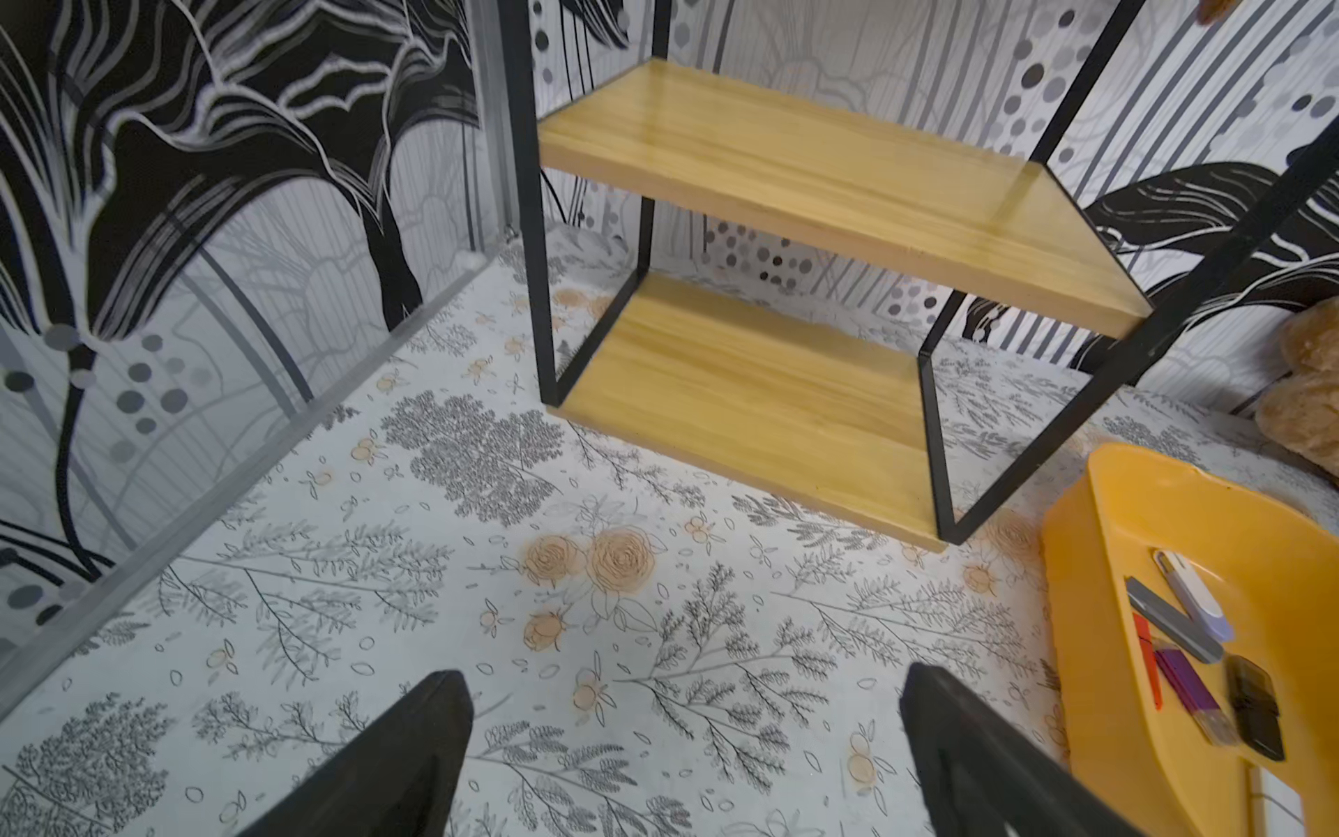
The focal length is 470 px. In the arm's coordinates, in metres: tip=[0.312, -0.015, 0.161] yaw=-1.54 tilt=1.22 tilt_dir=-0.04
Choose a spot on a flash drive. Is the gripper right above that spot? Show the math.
Flash drive: pixel (1197, 600)
Spot straight below the gripper: (615, 793)
Gap right in the picture ≈ 0.368 m
Gap up in the picture ≈ 0.099 m
Picture right, in the arm's axes = (cos(yaw), sin(yaw)) = (cos(-1.54), sin(-1.54)) = (0.031, -1.000)
Picture up, in the arm's axes = (-sin(yaw), cos(yaw)) = (1.000, 0.031)
Move = gap right × picture right + gap up × picture up = 0.368 × (0.031, -1.000) + 0.099 × (1.000, 0.031) = (0.110, -0.365) m
Goal = tip + move = (0.312, -0.015) + (0.110, -0.365) = (0.422, -0.380) m
Length of the move = √(0.110² + (-0.365)²) = 0.381 m
Lined up (within 0.02 m)? 0.381 ≥ 0.02, so no
